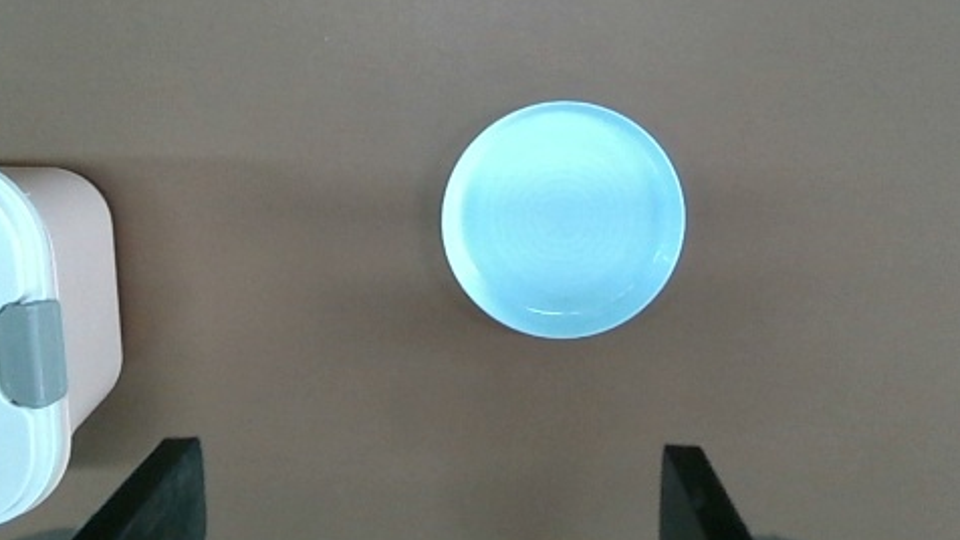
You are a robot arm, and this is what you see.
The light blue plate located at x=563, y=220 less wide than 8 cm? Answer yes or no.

no

